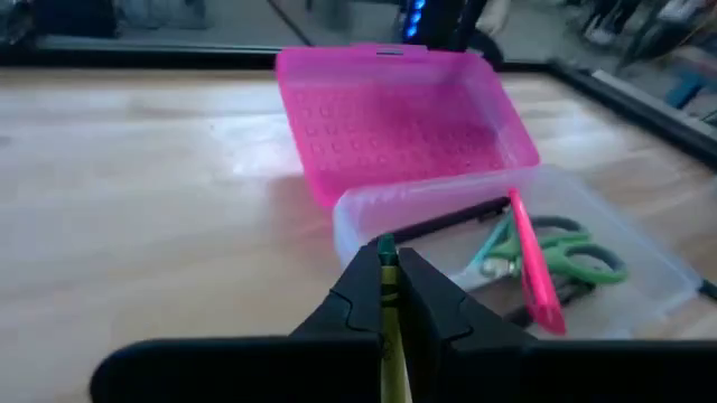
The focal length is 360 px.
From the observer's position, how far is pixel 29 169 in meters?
0.233

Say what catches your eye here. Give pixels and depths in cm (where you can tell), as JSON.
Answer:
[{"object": "pink marker", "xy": [534, 269], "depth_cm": 21.8}, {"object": "yellow-green pencil", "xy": [389, 293]}]

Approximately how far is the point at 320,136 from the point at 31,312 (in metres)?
0.199

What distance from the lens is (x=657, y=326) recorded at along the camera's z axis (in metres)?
0.248

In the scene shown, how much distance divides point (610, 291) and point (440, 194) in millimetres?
140

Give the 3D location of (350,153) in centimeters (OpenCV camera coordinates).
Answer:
(-0.9, -4.0, 28.9)

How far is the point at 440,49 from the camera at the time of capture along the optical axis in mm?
395

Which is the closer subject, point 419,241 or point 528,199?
point 419,241

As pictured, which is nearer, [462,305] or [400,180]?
[462,305]

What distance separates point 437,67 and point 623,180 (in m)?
0.251

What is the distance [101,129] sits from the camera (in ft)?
0.910

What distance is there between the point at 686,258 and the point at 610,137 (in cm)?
23.0

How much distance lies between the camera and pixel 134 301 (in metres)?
0.185

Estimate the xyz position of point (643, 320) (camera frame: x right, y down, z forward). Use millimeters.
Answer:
(187, 77, 238)

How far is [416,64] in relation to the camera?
336 millimetres

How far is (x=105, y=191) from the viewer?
0.233 m

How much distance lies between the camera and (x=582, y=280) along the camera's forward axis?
244 millimetres

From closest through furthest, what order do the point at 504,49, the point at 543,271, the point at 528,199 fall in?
the point at 543,271 < the point at 528,199 < the point at 504,49
